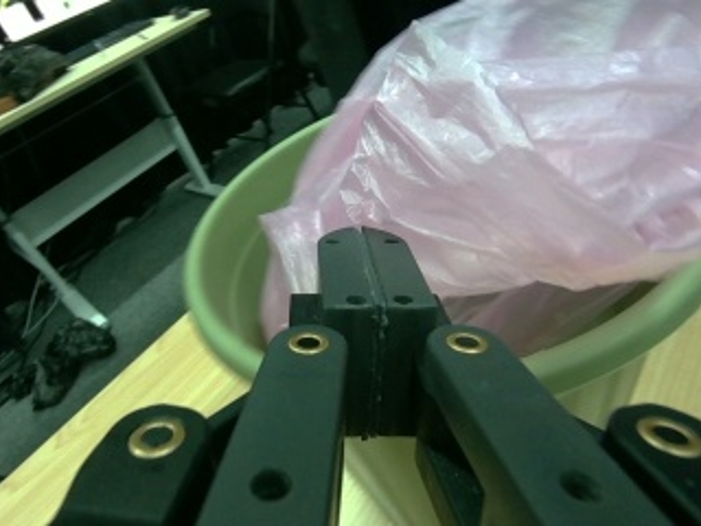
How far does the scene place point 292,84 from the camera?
7.173ft

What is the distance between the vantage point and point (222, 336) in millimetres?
171

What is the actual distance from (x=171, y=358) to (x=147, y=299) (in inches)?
52.66

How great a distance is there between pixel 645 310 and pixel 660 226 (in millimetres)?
30

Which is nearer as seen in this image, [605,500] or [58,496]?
[605,500]

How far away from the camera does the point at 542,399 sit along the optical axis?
0.206 ft

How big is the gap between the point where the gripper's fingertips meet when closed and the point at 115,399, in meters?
0.414

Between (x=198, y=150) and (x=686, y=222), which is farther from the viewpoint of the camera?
(x=198, y=150)

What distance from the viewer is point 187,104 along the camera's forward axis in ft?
6.839

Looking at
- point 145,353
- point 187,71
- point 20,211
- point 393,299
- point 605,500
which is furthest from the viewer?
point 187,71

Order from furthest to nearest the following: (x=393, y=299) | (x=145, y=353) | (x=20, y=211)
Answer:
1. (x=20, y=211)
2. (x=145, y=353)
3. (x=393, y=299)

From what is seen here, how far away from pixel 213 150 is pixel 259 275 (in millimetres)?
2216

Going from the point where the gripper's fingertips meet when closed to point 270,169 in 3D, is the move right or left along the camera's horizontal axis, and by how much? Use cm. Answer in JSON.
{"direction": "left", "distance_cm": 4.9}

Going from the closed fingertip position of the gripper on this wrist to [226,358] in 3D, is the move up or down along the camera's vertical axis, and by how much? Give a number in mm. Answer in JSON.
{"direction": "down", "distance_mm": 26}

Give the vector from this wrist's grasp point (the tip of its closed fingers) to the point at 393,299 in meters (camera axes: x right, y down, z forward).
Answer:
(0.005, -0.001, -0.029)

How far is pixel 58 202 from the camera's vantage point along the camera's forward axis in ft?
5.649

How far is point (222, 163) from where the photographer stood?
2.325 m

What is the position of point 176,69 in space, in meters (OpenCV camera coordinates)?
(-0.761, -0.845, 2.018)

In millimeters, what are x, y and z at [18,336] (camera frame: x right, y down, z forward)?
(-1086, 240, 1476)

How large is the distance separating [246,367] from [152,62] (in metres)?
2.109

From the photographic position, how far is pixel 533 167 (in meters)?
0.111

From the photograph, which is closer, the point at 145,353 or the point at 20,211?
the point at 145,353

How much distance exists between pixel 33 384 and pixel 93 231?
2.562ft

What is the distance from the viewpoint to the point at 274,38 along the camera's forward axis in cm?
194.9

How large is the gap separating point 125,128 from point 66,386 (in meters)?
1.112

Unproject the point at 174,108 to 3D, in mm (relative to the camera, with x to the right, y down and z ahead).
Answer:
(-777, -679, 2038)

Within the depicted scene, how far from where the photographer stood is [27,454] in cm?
125.5
